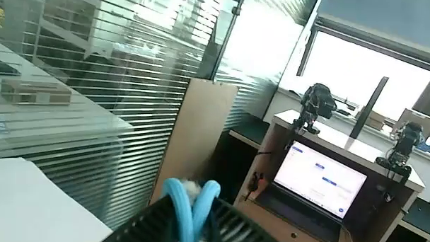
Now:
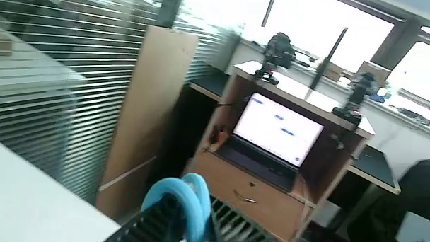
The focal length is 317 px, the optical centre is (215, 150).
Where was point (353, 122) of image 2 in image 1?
[401, 173]
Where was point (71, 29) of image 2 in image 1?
[120, 82]
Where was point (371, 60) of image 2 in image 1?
[413, 108]
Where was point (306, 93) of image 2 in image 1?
[347, 141]
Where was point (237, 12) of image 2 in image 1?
[276, 64]
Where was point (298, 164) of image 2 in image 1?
[342, 216]
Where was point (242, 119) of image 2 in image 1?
[283, 168]
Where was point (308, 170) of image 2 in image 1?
[354, 222]
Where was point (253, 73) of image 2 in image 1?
[292, 122]
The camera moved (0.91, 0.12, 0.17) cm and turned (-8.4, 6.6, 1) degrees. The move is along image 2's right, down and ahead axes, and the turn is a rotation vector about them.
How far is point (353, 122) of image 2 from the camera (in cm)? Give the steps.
Match in image 1: (401, 173)
Lens distortion: small
With the camera's turn undone = (401, 173) rotated by (8.4, -6.6, -1) degrees = (355, 124)
Parallax in x = 355 − 353 = 2 px, too small to triangulate
Depth ≈ 110.5 cm
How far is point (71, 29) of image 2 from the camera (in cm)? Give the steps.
Match in image 1: (120, 82)
Lens distortion: small
With the camera's turn undone = (120, 82) rotated by (8.4, -6.6, -1) degrees = (71, 29)
Parallax in x = 71 − 71 = 0 px, too small to triangulate
Depth ≈ 87.8 cm
